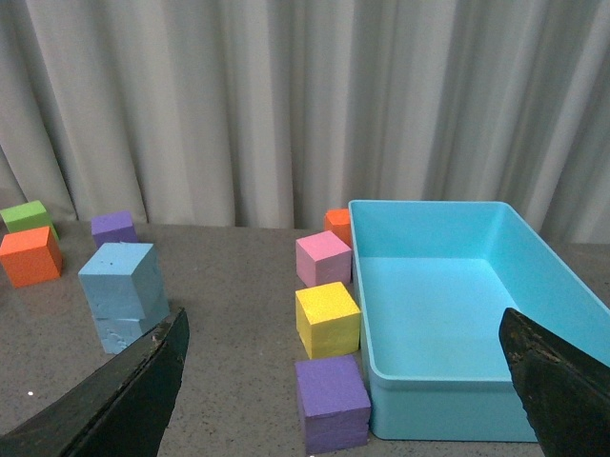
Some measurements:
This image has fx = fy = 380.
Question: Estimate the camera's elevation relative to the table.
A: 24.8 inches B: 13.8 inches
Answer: B

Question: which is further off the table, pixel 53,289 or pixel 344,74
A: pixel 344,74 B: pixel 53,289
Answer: A

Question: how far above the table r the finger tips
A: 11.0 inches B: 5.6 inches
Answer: A

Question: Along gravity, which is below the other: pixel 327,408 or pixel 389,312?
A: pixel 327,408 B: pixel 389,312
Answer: B

